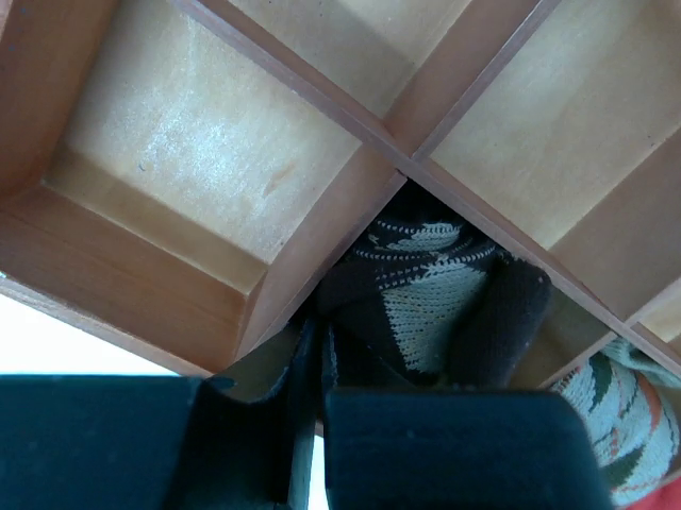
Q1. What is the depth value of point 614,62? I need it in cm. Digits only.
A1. 13.1

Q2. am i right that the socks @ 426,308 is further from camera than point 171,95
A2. No.

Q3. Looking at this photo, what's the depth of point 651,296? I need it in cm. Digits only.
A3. 12.2

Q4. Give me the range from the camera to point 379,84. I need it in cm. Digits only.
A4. 13.1

